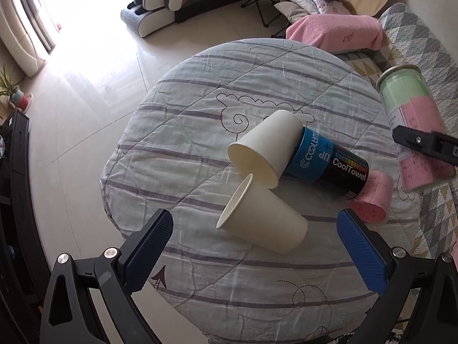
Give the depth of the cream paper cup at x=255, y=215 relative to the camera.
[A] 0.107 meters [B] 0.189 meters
[B] 0.189 meters
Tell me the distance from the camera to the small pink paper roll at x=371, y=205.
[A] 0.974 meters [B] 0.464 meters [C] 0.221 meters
[C] 0.221 meters
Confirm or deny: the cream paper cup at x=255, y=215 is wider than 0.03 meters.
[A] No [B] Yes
[B] Yes
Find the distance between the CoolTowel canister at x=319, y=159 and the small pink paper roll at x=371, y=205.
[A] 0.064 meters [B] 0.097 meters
[B] 0.097 meters
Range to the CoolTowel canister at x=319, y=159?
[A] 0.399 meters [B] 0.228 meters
[B] 0.228 meters
